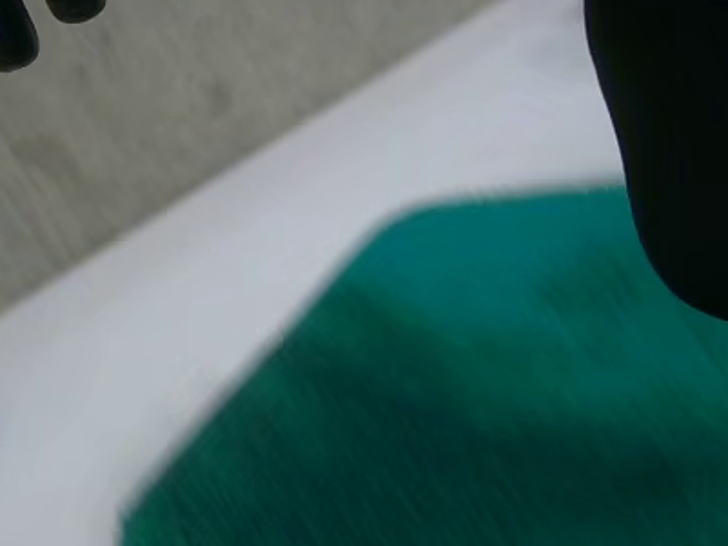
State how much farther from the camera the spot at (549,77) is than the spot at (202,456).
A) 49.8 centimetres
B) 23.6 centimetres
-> B) 23.6 centimetres
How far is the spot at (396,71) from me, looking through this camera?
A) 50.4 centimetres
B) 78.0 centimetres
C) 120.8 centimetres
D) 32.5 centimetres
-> B) 78.0 centimetres
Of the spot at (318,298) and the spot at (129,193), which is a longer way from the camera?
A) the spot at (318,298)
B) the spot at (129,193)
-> B) the spot at (129,193)
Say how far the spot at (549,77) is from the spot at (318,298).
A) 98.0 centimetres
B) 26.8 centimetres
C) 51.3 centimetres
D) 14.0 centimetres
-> B) 26.8 centimetres
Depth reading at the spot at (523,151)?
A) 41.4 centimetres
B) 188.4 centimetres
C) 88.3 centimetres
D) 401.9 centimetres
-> A) 41.4 centimetres
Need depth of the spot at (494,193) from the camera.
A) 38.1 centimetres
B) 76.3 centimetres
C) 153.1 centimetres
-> A) 38.1 centimetres
